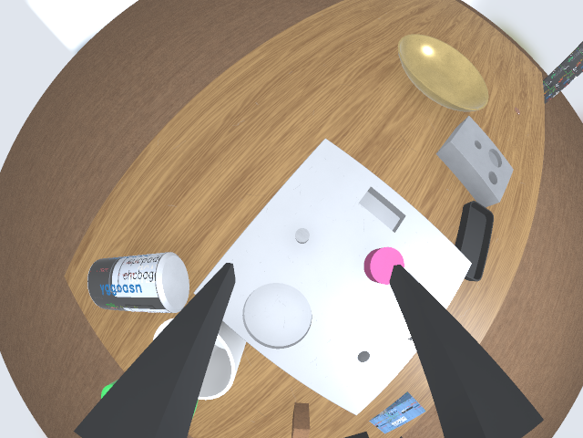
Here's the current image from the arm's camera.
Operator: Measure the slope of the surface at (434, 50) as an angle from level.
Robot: About 52°.
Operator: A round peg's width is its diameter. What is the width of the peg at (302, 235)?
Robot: About 1 cm.
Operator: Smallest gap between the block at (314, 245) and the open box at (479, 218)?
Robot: About 3 cm.
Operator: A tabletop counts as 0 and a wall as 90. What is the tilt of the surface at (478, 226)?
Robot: About 0°.
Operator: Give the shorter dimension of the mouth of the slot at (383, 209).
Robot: About 2 cm.
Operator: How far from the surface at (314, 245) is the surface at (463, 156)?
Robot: About 23 cm.
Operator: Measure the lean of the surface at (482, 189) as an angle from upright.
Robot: About 0°.
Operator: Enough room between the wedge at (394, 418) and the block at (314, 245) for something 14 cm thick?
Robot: No.
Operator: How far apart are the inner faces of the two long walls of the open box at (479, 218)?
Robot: About 5 cm.
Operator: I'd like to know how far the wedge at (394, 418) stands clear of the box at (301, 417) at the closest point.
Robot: About 8 cm.
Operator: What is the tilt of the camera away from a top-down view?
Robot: About 11°.
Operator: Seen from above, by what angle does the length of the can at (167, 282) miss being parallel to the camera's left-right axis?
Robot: About 7°.
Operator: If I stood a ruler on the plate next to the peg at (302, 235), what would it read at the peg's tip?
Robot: About 1 cm.
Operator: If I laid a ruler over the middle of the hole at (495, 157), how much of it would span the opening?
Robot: About 3 cm.
